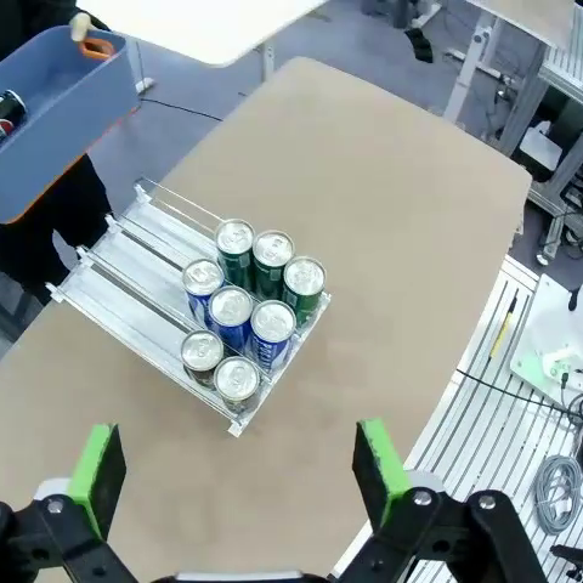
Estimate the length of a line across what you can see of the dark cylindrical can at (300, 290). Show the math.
True size ≈ 4.5 cm
Edges: (284, 289), (321, 293)
Apparent size = √((321 - 284)² + (293 - 289)²) = 37 px
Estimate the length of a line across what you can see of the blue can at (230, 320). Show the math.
True size ≈ 4.2 cm
Edges: (213, 320), (249, 320)
Apparent size = 249 - 213 = 36 px
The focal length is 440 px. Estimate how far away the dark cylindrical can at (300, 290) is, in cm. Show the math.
Depth = focal length × true size / apparent size = 440 × 4.5 / 37 = 53.5 cm
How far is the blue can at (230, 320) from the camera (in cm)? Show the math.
Depth = focal length × true size / apparent size = 440 × 4.2 / 36 = 51.3 cm
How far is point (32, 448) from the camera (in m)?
0.59
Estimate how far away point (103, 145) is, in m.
2.07
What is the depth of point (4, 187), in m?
0.43
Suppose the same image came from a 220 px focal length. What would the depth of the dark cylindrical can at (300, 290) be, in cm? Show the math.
Depth = focal length × true size / apparent size = 220 × 4.5 / 37 = 26.8 cm
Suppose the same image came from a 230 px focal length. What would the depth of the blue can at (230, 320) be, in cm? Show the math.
Depth = focal length × true size / apparent size = 230 × 4.2 / 36 = 26.8 cm
